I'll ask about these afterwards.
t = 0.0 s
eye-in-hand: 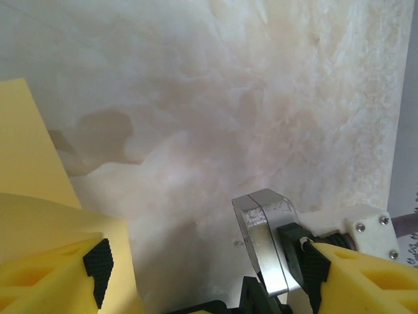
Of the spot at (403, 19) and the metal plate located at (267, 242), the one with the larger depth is the spot at (403, 19).
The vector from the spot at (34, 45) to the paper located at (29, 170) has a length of 4.6 centimeters.
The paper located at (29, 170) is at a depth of 9.6 centimeters.
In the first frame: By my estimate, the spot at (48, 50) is 9.5 centimeters from the camera.
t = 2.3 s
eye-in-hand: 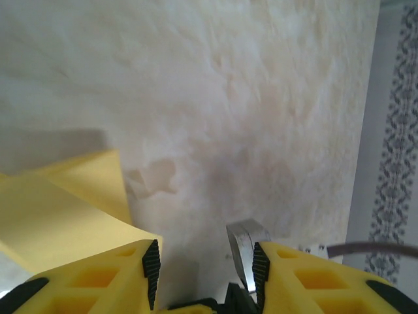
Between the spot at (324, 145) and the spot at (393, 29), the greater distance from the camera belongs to the spot at (393, 29).
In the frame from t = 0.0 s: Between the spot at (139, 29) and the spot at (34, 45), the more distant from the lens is the spot at (139, 29).
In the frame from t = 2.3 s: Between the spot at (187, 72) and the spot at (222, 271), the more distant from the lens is the spot at (222, 271).
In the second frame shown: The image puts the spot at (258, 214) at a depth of 29.1 centimeters.
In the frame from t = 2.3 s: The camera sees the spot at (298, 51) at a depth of 31.8 centimeters.
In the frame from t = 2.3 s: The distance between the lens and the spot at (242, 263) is 17.2 centimeters.
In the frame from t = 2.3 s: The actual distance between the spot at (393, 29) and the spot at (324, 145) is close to 44.6 centimeters.
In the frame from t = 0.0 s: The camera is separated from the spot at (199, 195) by 15.8 centimeters.
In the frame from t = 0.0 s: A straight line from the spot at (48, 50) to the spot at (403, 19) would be 55.8 centimeters long.
